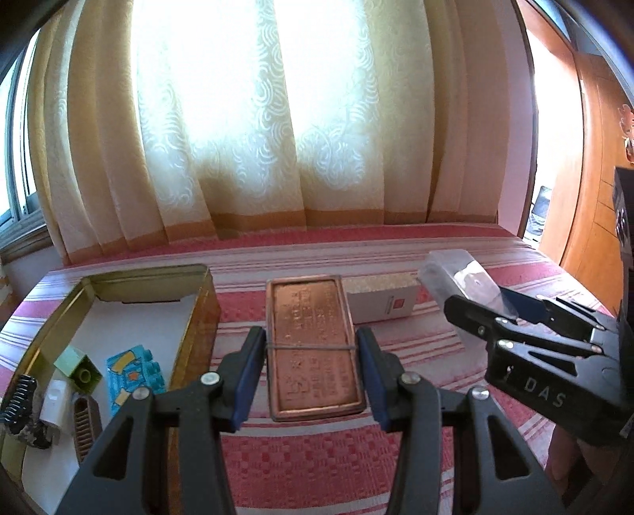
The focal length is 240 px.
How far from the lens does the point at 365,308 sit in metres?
0.217

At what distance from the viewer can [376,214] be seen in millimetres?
440

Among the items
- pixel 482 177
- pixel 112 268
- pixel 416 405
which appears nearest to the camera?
pixel 416 405

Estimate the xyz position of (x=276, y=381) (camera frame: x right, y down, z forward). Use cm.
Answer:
(-1.5, 4.8, 9.6)

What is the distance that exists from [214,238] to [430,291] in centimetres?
36.6

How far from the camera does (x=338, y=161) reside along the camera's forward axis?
372mm

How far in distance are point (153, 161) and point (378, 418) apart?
0.418m

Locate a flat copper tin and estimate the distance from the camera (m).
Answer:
[313, 349], 0.107 m

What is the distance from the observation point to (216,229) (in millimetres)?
409

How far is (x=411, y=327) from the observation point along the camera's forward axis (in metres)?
0.223

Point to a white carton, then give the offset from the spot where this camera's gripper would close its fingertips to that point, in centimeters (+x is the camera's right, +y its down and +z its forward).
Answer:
(380, 299), offset (6.6, -0.9, 8.5)

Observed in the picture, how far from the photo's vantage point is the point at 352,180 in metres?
0.392

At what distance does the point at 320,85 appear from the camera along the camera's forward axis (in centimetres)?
30.0

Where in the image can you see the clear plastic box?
[456, 277]

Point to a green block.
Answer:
[79, 367]

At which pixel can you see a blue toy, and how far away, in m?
(133, 374), 0.127 m

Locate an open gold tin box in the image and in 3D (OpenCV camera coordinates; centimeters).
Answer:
[200, 313], at (-8.9, 3.5, 18.2)

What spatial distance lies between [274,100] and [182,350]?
340mm

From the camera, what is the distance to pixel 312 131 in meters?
0.350

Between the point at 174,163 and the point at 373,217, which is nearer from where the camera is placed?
the point at 174,163

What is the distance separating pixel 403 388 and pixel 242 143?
37.8 centimetres

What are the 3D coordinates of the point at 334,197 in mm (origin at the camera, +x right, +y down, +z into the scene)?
(43, -130, 411)

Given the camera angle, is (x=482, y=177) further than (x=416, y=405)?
Yes
